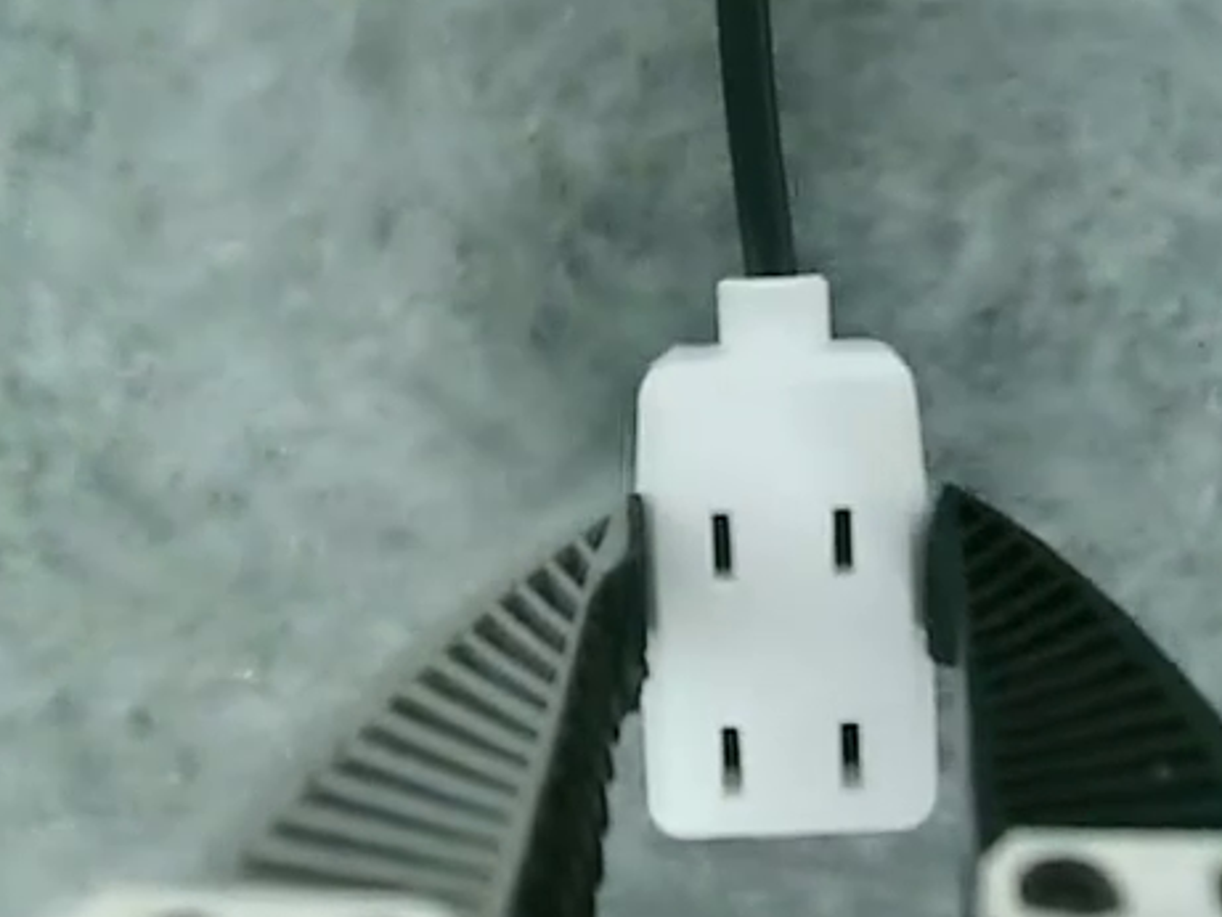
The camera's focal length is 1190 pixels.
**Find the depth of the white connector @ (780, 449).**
11.5 centimetres.

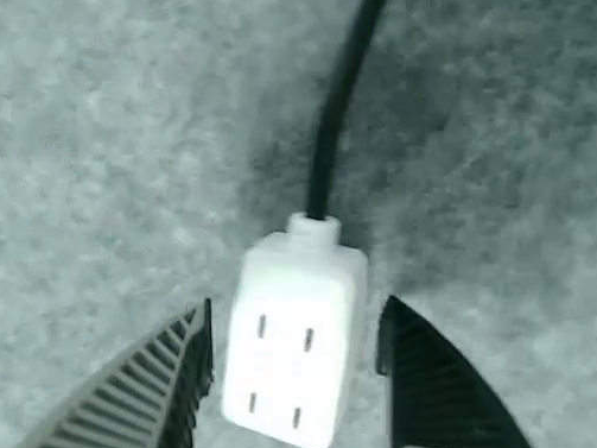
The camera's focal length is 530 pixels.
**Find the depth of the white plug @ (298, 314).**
12.9 centimetres.

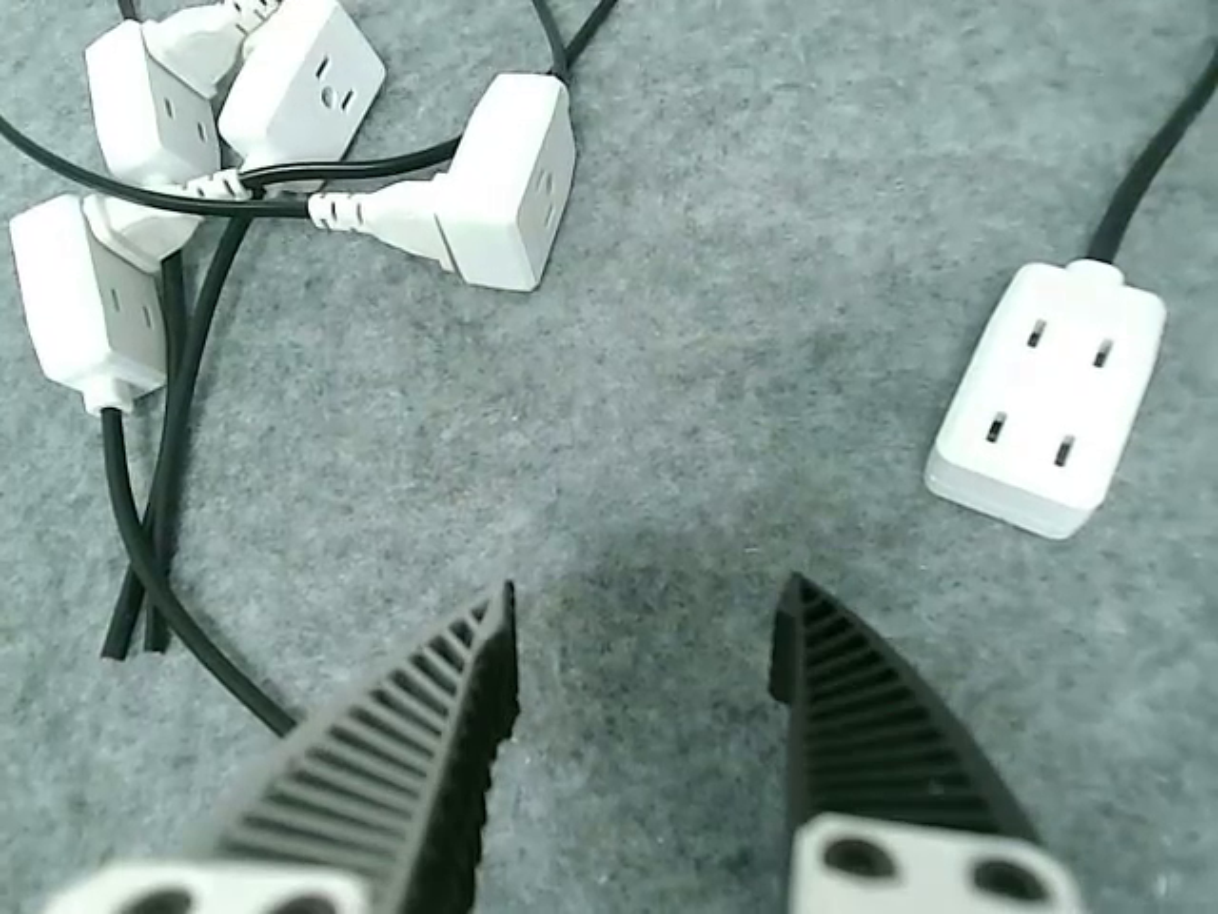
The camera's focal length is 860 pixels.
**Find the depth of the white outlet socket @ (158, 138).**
23.9 centimetres.

